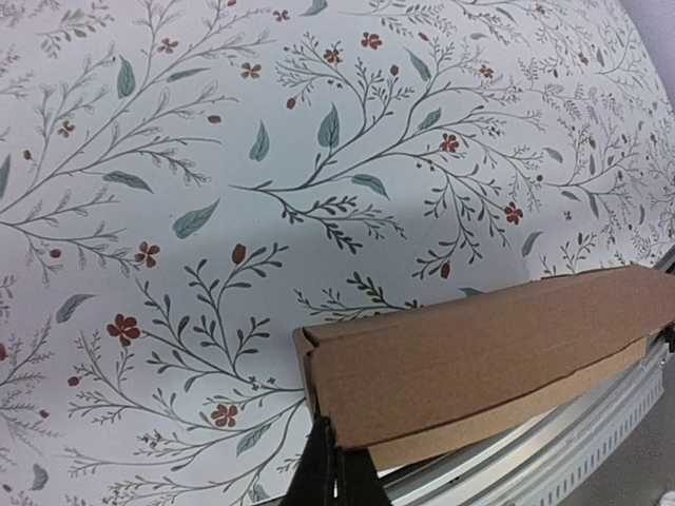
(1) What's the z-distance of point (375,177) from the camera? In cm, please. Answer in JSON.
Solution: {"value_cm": 22.6}
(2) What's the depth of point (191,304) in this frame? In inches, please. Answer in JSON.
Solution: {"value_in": 7.5}
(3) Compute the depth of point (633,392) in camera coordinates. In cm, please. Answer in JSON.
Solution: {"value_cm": 28.2}
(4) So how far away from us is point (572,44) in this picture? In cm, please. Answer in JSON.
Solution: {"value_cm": 30.5}
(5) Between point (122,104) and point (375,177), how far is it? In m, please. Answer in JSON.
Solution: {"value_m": 0.171}
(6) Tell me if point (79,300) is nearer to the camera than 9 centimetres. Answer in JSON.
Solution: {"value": false}
